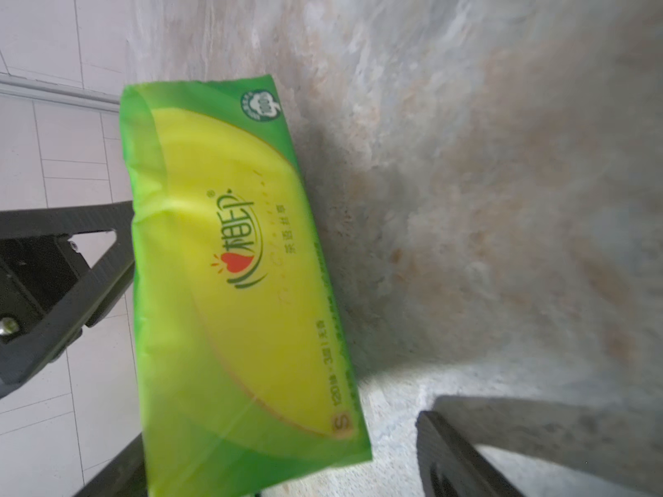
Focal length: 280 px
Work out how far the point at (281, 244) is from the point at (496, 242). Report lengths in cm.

approx. 6.0 cm

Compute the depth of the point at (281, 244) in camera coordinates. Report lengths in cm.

approx. 8.7 cm

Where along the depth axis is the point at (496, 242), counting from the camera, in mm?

approx. 82 mm

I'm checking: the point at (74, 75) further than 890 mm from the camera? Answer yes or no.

no

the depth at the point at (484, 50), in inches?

approx. 3.2 in

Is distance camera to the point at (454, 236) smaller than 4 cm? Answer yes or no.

no

